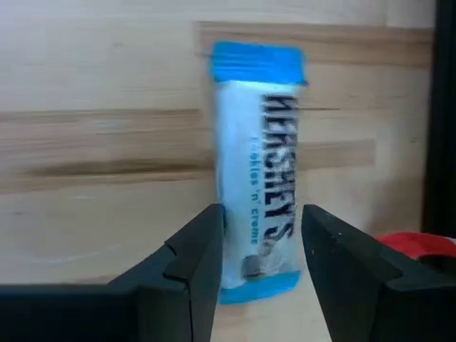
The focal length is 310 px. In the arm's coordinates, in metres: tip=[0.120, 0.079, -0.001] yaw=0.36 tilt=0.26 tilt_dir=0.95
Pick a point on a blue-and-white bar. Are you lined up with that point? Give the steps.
Blue-and-white bar: pixel (256, 199)
Going straight down, the gripper lands at: (271, 221)
Error right in the image ≈ -0.005 m
Error up in the image ≈ 0.008 m
Image right, in the arm's axes = (cos(yaw), sin(yaw)) = (cos(0.36), sin(0.36)) = (0.936, 0.352)
Image up, in the arm's axes = (-sin(yaw), cos(yaw)) = (-0.352, 0.936)
Move = error right × image right + error up × image up = -0.005 × (0.936, 0.352) + 0.008 × (-0.352, 0.936) = (-0.007, 0.006) m
Goal = tip + move = (0.120, 0.079) + (-0.007, 0.006) = (0.113, 0.085) m
Distance to move = √((-0.007)² + 0.006²) = 0.009 m
Lined up (within 0.02 m)? 0.009 < 0.02, so yes
